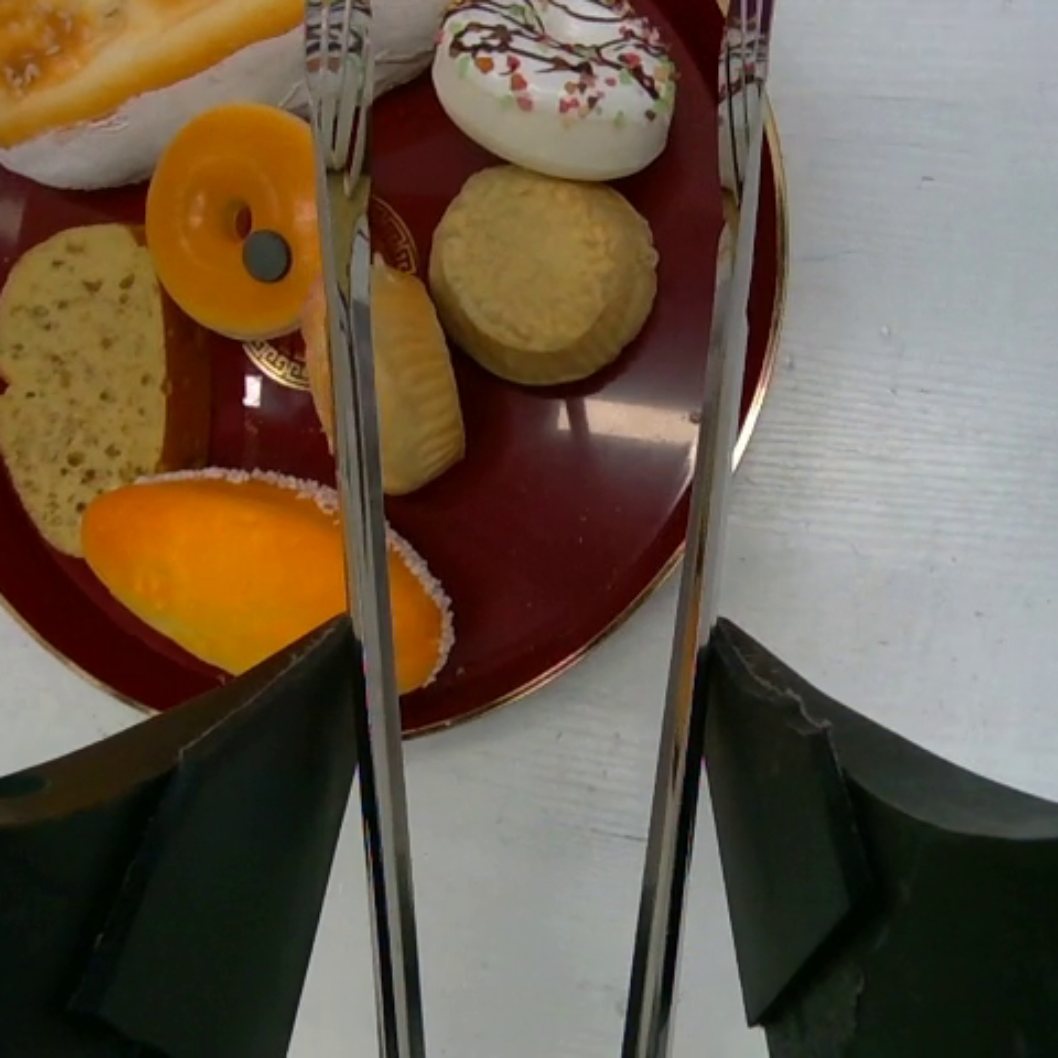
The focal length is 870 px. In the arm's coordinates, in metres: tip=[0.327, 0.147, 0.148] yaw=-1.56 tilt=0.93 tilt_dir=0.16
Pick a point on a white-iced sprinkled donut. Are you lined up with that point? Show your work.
White-iced sprinkled donut: pixel (560, 87)
Where the gripper would land if lowered straight down: (617, 608)
Gap right in the picture ≈ -0.010 m
Gap up in the picture ≈ 0.133 m
Picture right, in the arm's axes = (cos(yaw), sin(yaw)) = (cos(-1.56), sin(-1.56)) = (0.011, -1.000)
Picture up, in the arm's axes = (-sin(yaw), cos(yaw)) = (1.000, 0.011)
Move = gap right × picture right + gap up × picture up = -0.010 × (0.011, -1.000) + 0.133 × (1.000, 0.011) = (0.133, 0.011) m
Goal = tip + move = (0.327, 0.147) + (0.133, 0.011) = (0.460, 0.158) m
Distance to move = √(0.133² + 0.011²) = 0.133 m
Lined up (within 0.02 m)? 0.133 ≥ 0.02, so no
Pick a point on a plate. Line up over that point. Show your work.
Plate: pixel (552, 530)
Where the gripper would land if lowered straight down: (617, 608)
Gap right in the picture ≈ -0.025 m
Gap up in the picture ≈ 0.024 m
Picture right, in the arm's axes = (cos(yaw), sin(yaw)) = (cos(-1.56), sin(-1.56)) = (0.011, -1.000)
Picture up, in the arm's axes = (-sin(yaw), cos(yaw)) = (1.000, 0.011)
Move = gap right × picture right + gap up × picture up = -0.025 × (0.011, -1.000) + 0.024 × (1.000, 0.011) = (0.024, 0.025) m
Goal = tip + move = (0.327, 0.147) + (0.024, 0.025) = (0.351, 0.172) m
Distance to move = √(0.024² + 0.025²) = 0.035 m
Lined up before the move (within 0.02 m)? 0.035 ≥ 0.02, so no
